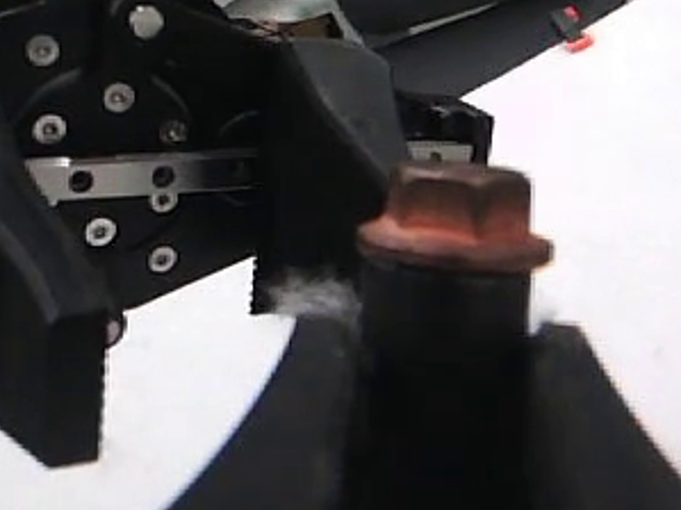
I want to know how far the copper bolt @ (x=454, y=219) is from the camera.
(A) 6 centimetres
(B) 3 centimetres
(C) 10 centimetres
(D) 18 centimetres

(C)

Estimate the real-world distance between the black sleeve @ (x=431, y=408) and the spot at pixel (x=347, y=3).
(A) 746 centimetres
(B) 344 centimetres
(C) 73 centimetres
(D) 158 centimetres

(D)

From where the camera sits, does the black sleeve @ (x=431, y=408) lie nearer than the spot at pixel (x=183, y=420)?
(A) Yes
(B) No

(A)

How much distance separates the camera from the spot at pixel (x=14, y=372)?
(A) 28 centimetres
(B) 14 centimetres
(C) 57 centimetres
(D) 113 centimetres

(B)

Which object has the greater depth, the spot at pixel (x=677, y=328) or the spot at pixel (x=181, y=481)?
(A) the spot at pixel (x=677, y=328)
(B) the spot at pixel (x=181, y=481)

(B)

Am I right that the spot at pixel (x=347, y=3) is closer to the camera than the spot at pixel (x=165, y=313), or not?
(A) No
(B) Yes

(A)

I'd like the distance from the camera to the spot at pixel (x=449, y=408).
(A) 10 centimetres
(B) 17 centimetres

(A)

